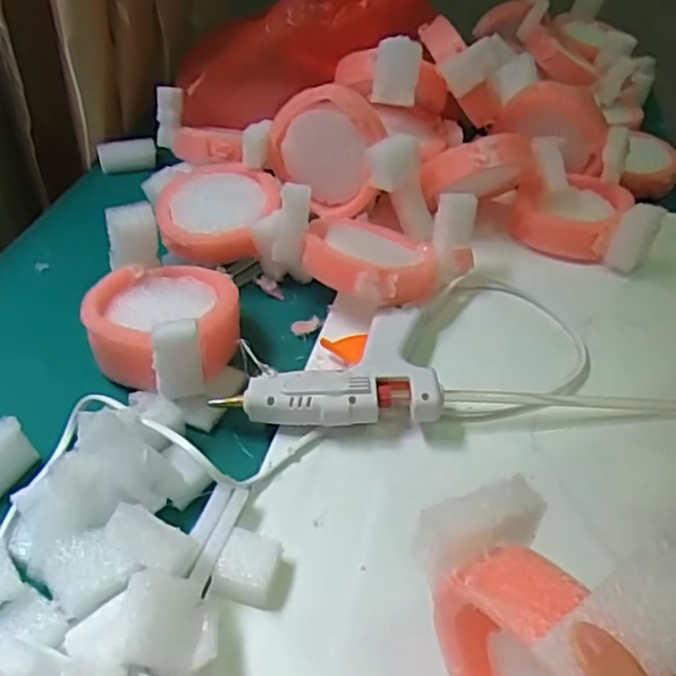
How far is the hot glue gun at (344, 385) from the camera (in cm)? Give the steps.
Opposite edges: (237, 397), (441, 387)
True span ≈ 13.4 cm
Span in the image = √((441 - 237)² + (397 - 387)²) = 204 px
Focal length ≈ 670 px
Distance from the camera = focal length · true span / span in the image = 670 · 13.4 / 204 = 44.0 cm
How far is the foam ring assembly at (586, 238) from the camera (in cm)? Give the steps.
Opposite edges: (514, 196), (652, 244)
True span ≈ 12.6 cm
Span in the image = √((652 - 514)² + (244 - 196)²) = 146 px
Distance from the camera = focal length · true span / span in the image = 670 · 12.6 / 146 = 57.8 cm
